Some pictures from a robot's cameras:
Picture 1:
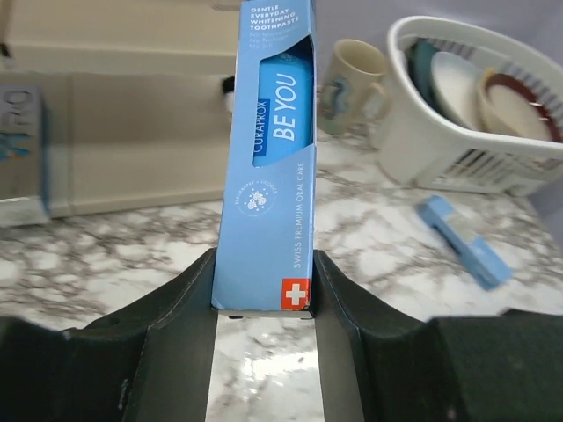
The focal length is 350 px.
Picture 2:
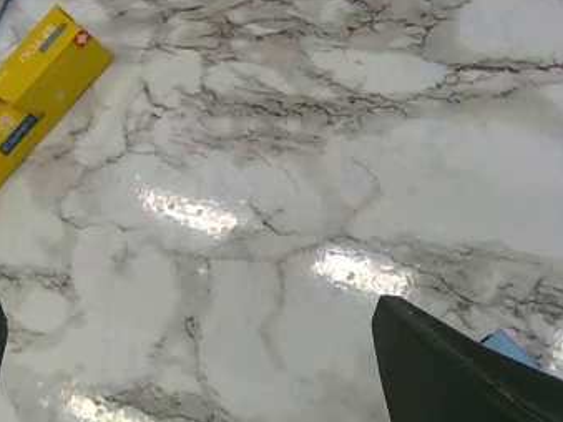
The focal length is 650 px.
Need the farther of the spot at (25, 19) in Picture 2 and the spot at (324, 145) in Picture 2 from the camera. the spot at (25, 19) in Picture 2
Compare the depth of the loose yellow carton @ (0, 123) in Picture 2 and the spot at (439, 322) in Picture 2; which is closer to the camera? the spot at (439, 322) in Picture 2
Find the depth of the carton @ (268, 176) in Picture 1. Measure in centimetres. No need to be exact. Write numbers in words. fourteen centimetres
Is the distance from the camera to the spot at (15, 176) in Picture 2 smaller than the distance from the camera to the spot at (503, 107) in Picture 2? no
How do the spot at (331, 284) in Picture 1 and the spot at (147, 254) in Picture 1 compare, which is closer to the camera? the spot at (331, 284) in Picture 1
